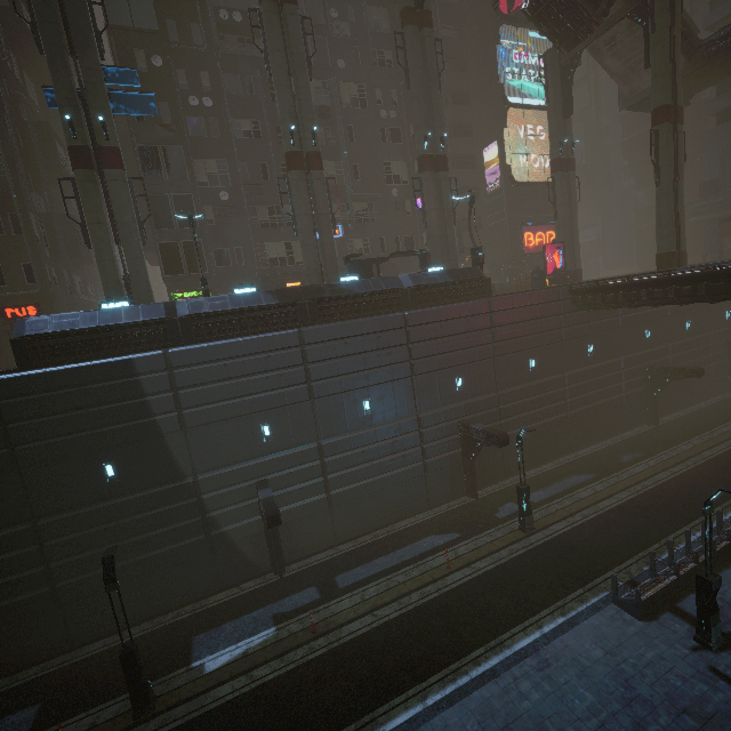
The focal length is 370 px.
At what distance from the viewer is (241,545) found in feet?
59.3

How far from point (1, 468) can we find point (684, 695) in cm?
2427

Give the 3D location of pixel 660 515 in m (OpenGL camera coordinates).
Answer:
(14.93, -7.60, -18.48)

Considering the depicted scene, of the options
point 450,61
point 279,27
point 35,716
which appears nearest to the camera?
point 35,716

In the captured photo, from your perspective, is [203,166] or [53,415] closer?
[53,415]

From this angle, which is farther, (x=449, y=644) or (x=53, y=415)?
(x=53, y=415)

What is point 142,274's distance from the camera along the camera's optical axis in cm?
1916

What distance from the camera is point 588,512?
64.3ft

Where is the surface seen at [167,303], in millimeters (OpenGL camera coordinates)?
(-9183, 2885, -16938)

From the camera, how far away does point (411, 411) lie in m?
21.3

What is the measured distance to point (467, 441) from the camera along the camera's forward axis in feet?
71.3

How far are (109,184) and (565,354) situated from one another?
2919cm

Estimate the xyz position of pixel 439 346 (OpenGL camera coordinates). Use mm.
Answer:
(4312, 1103, -21391)

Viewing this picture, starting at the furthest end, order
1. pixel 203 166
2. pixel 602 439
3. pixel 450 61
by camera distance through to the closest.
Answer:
pixel 450 61 → pixel 602 439 → pixel 203 166

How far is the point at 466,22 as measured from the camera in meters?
35.4

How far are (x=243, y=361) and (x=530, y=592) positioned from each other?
1590 centimetres

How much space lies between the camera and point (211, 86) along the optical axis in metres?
25.8

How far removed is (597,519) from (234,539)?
60.5ft

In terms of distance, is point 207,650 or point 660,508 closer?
point 207,650

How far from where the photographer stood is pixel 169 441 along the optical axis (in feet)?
54.1

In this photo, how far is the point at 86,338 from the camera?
15.3 meters

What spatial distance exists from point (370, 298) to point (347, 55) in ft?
75.8

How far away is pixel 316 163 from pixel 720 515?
89.4 ft
